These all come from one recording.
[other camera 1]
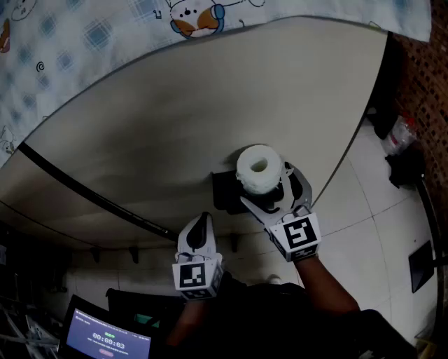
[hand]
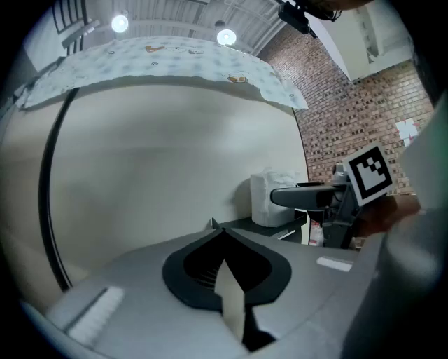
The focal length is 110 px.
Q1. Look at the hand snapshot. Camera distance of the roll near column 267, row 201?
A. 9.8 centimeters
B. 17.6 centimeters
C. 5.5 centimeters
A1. B

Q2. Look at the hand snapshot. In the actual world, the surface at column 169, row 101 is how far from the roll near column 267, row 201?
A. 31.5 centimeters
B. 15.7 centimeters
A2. A

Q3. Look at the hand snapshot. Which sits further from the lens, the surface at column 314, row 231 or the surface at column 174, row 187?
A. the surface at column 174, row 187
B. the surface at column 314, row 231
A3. B

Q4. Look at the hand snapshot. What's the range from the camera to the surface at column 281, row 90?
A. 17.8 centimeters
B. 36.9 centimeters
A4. B

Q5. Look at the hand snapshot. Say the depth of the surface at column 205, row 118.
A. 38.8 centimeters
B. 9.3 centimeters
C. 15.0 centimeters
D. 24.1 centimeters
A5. D

